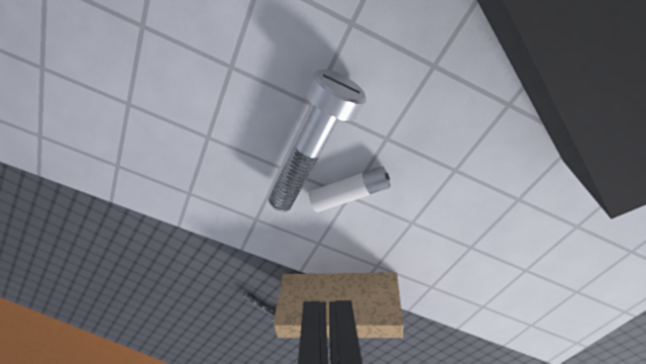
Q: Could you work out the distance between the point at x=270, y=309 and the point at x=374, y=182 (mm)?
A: 159 millimetres
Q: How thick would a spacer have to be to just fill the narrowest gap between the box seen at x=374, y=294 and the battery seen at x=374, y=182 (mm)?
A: 69 millimetres
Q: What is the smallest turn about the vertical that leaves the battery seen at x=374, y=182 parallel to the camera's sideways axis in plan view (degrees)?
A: 25 deg
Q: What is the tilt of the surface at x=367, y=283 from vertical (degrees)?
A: 0 deg
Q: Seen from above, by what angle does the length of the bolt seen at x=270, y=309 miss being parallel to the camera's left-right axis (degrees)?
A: 47 deg
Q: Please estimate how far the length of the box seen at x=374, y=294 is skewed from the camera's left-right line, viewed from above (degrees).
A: 5 deg
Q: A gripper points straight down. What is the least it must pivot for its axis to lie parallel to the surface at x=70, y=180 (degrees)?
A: 88 deg
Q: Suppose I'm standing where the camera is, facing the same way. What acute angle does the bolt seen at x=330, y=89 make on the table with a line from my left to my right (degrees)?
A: 65 deg
